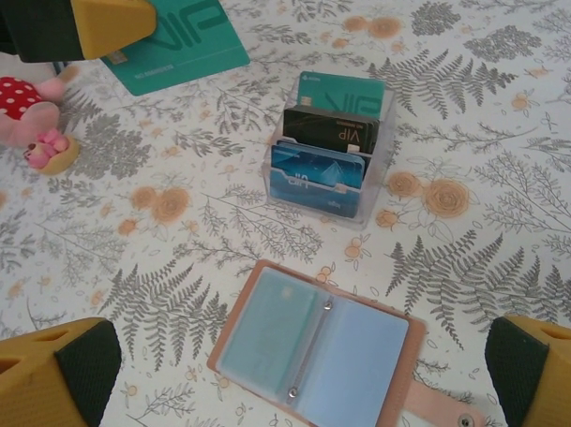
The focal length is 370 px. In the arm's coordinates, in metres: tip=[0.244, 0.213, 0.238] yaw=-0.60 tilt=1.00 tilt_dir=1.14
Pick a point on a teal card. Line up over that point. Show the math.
Teal card: pixel (183, 29)
Where the gripper would land: (378, 386)
Offset right in the image ≈ -0.068 m
Offset up in the image ≈ 0.163 m
Image right, in the arm's axes = (cos(yaw), sin(yaw)) = (cos(-0.60), sin(-0.60)) = (0.825, -0.565)
Image up, in the arm's axes = (-sin(yaw), cos(yaw)) = (0.565, 0.825)
Move = offset right × image right + offset up × image up = -0.068 × (0.825, -0.565) + 0.163 × (0.565, 0.825) = (0.036, 0.173) m
New position = tip + move = (0.244, 0.213) + (0.036, 0.173) = (0.280, 0.386) m
Length of the move = √(0.036² + 0.173²) = 0.177 m
Lined up before the move (within 0.02 m)? 0.177 ≥ 0.02, so no
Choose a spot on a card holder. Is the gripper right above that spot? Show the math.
Card holder: pixel (281, 338)
Where the gripper would land: (378, 386)
Offset right in the image ≈ -0.076 m
Offset up in the image ≈ 0.038 m
Image right, in the arm's axes = (cos(yaw), sin(yaw)) = (cos(-0.60), sin(-0.60)) = (0.825, -0.565)
Image up, in the arm's axes = (-sin(yaw), cos(yaw)) = (0.565, 0.825)
Move = offset right × image right + offset up × image up = -0.076 × (0.825, -0.565) + 0.038 × (0.565, 0.825) = (-0.041, 0.074) m
New position = tip + move = (0.244, 0.213) + (-0.041, 0.074) = (0.203, 0.287) m
Length of the move = √((-0.041)² + 0.074²) = 0.085 m
Lined up (within 0.02 m)? 0.085 ≥ 0.02, so no
